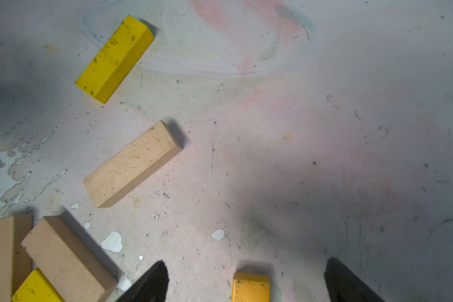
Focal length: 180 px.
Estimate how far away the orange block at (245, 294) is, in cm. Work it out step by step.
Actual size: about 2.9 cm
Opposite edges: (232, 294), (269, 296)
Apparent size = sqrt((269 - 232)^2 + (296 - 294)^2) = 37 px
Depth = focal length * actual size / apparent size = 180 * 2.9 / 37 = 14.1 cm
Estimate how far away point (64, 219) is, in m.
0.18
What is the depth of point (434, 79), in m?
0.17
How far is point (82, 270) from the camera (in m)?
0.15
